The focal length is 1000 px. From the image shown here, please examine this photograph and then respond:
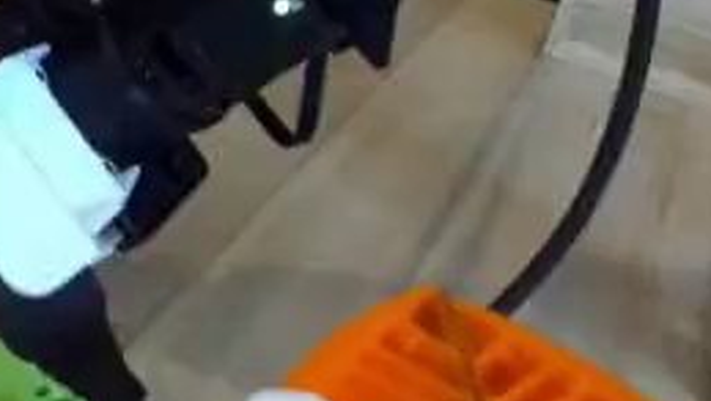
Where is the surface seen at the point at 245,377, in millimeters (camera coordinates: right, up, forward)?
(-47, -76, 424)

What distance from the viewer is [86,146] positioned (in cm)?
34.0

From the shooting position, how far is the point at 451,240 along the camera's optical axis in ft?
1.85

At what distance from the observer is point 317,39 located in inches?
13.43

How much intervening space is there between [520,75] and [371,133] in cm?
18.4

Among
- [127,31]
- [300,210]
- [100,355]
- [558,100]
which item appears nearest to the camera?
[100,355]

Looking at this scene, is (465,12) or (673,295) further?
(465,12)

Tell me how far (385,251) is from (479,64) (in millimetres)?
294

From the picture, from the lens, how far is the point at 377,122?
668 millimetres

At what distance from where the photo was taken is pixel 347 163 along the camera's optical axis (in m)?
0.61

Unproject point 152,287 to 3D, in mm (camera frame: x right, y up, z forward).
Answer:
(-95, -40, 462)

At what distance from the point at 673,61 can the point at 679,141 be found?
98mm

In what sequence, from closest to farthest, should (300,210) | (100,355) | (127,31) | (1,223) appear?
(1,223) → (100,355) → (127,31) → (300,210)

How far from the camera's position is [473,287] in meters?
0.53

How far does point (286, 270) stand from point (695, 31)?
17.88 inches

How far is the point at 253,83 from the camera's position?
1.146 feet

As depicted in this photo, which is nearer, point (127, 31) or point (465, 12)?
point (127, 31)

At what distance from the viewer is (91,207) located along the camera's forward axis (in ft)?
1.13

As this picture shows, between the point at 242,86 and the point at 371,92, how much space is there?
1.197 ft

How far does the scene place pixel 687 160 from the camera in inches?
28.51

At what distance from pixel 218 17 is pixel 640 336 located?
29.7 centimetres

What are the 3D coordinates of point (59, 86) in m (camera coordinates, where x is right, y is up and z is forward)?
(-0.102, 0.040, 0.339)
